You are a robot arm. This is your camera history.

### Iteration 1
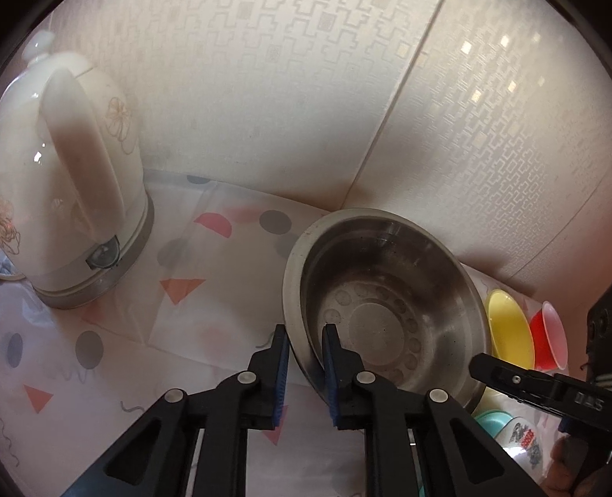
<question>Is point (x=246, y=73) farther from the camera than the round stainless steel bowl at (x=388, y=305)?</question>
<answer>no</answer>
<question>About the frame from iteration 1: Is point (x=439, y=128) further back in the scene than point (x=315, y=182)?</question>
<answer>no</answer>

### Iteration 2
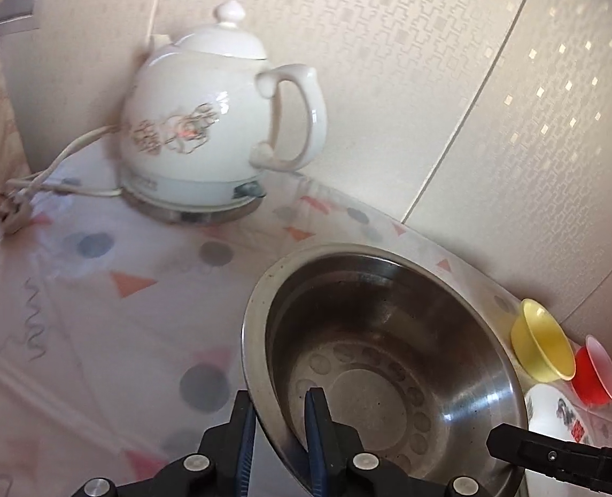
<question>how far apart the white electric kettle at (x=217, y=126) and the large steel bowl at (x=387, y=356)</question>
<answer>roughly 8.1 inches</answer>
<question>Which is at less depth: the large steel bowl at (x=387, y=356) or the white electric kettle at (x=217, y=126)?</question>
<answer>the large steel bowl</answer>
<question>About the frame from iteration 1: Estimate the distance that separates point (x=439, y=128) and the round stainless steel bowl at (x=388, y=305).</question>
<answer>roughly 6.8 inches</answer>

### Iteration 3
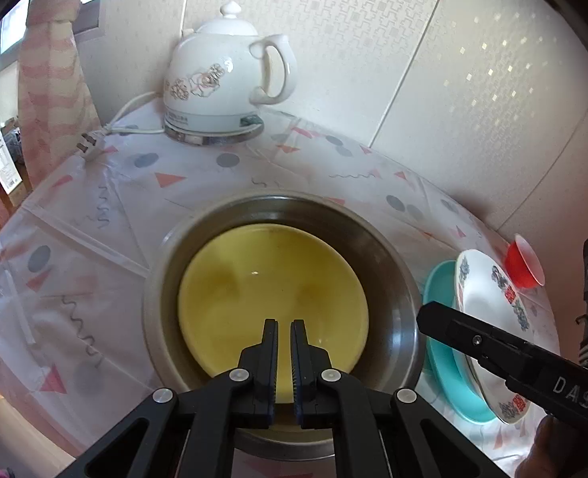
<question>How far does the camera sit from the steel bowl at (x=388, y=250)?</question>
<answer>roughly 7.0 inches</answer>

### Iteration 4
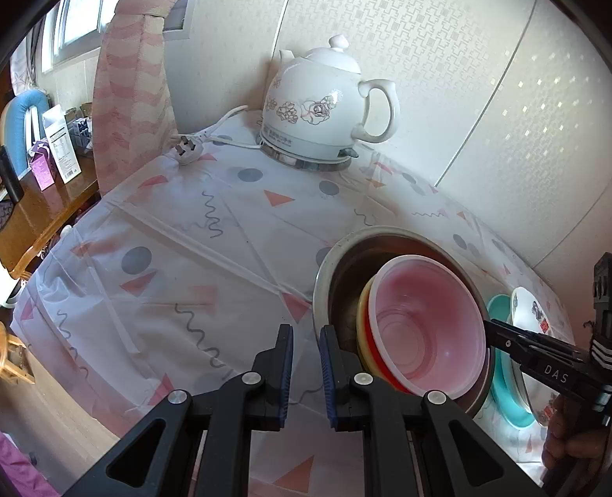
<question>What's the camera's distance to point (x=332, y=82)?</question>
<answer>roughly 9.6 inches</answer>
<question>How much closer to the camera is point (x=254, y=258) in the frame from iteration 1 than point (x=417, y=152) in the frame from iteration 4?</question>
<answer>8.4 inches</answer>
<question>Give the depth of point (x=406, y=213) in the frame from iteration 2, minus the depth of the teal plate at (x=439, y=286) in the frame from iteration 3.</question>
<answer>7.9 inches</answer>
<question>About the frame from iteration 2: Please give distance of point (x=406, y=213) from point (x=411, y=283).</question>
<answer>roughly 9.9 inches</answer>
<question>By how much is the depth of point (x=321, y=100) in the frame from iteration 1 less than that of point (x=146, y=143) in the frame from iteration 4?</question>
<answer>6.1 inches</answer>
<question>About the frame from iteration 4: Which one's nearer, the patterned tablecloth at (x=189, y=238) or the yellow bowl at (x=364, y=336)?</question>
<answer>the yellow bowl</answer>
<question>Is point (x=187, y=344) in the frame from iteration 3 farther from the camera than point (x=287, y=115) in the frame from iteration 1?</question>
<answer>no</answer>
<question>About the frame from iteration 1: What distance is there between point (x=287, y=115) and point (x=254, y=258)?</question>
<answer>roughly 5.0 inches</answer>
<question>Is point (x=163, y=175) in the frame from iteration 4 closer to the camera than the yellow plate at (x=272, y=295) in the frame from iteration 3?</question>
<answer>no</answer>
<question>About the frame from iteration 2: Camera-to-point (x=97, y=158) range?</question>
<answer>roughly 12.4 inches</answer>
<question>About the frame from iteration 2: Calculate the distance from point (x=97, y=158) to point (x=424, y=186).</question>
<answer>roughly 15.7 inches</answer>
